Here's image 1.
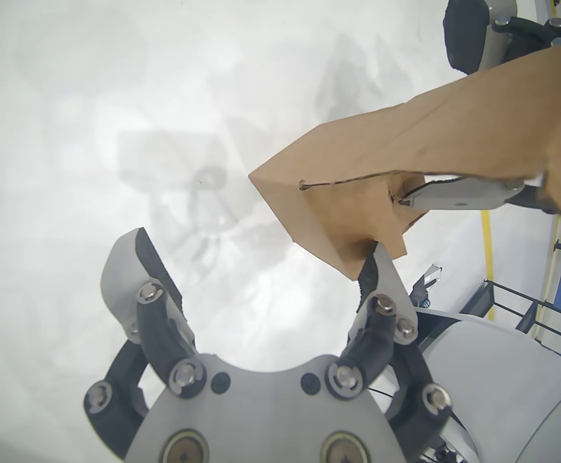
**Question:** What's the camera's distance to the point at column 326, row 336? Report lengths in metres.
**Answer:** About 0.270 meters from the camera.

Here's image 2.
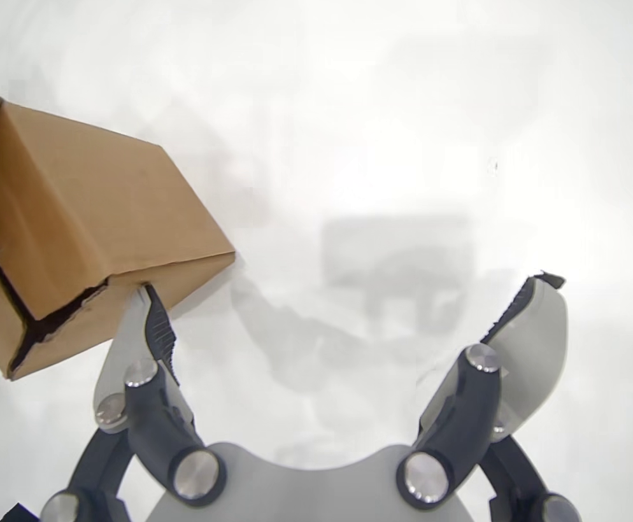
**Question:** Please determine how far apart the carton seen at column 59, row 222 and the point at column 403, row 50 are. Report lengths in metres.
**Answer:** Close to 0.154 meters.

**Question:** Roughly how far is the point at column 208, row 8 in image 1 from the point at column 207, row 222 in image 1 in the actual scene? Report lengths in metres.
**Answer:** They're about 0.139 meters apart.

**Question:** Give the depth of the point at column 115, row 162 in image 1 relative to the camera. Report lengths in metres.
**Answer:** Depth: 0.128 meters.

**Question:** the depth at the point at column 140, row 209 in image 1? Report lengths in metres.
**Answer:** About 0.142 meters.

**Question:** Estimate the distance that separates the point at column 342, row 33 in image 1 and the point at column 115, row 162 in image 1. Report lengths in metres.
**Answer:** I get 0.198 meters.

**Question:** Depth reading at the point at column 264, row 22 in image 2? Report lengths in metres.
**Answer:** Maybe 0.150 meters.

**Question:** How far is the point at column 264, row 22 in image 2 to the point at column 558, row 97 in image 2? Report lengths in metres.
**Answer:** It comes to 0.142 meters.

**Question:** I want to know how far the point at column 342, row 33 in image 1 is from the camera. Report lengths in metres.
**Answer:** Approximately 0.159 meters.

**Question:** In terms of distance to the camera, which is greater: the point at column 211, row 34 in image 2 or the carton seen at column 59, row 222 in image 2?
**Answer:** The point at column 211, row 34 in image 2 lies farther out.

